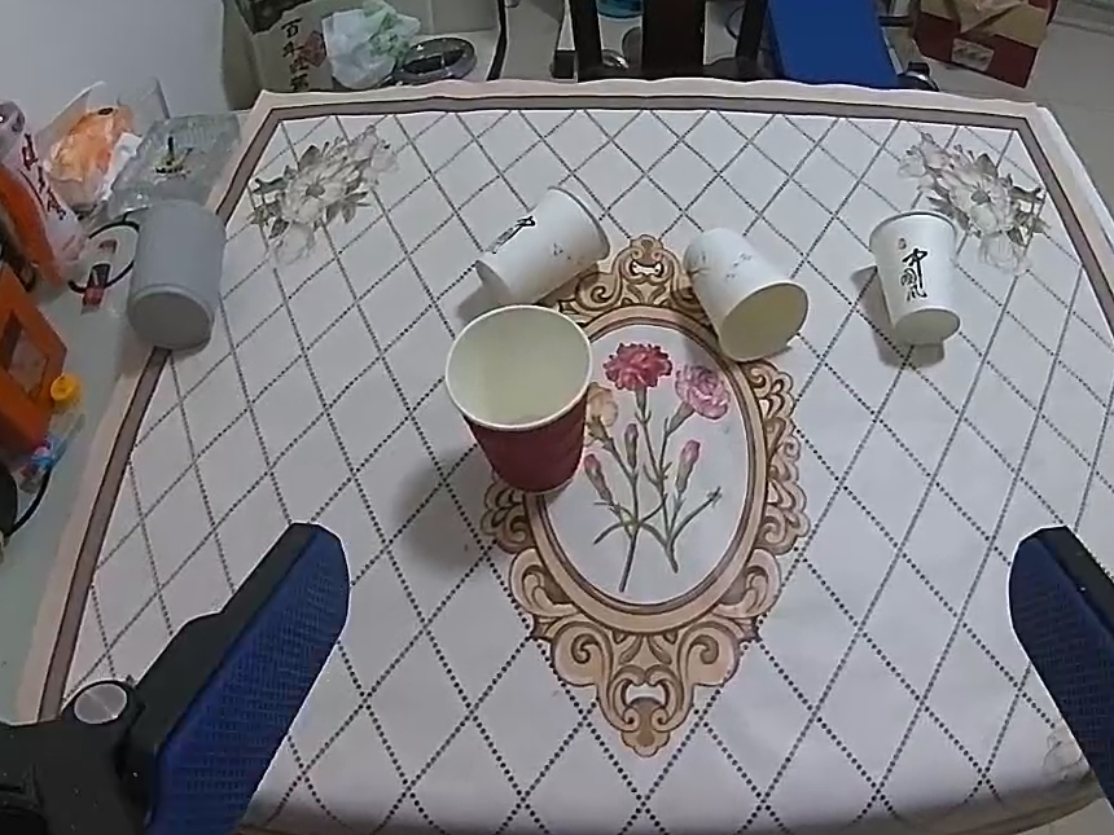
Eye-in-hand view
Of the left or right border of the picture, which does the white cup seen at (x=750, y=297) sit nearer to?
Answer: right
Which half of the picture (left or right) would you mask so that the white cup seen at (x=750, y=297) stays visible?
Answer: left
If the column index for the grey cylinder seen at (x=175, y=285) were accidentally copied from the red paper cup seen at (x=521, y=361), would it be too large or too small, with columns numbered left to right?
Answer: too large
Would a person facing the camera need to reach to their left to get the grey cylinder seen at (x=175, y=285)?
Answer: no
